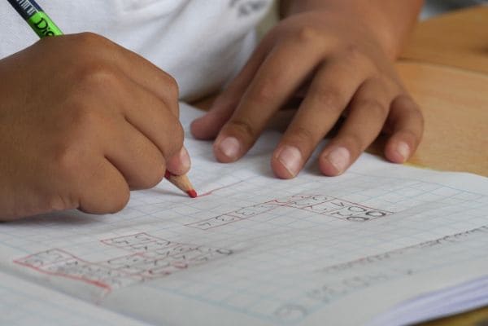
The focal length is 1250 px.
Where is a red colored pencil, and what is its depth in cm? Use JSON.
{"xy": [181, 183], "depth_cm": 51.2}
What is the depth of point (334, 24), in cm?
63.0
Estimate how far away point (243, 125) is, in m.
0.574
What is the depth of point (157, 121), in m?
0.491
